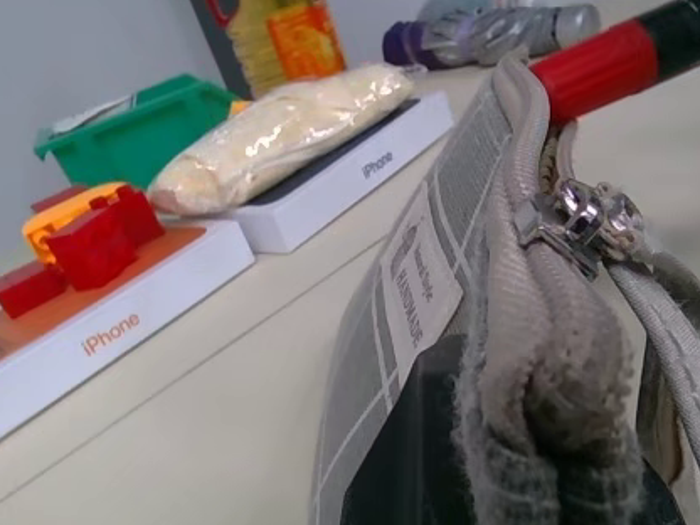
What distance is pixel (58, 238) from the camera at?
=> Estimated at 343 mm.
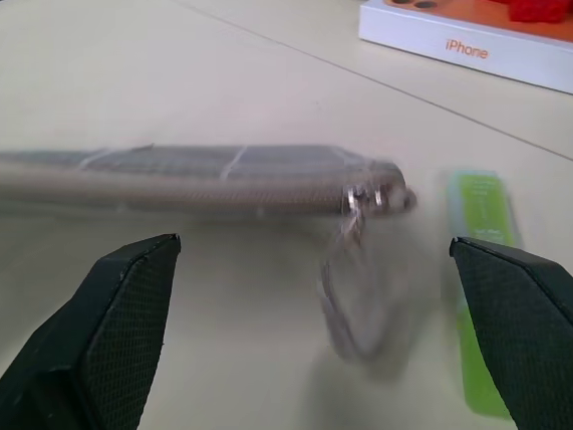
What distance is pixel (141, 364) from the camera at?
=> Estimated at 73 mm.
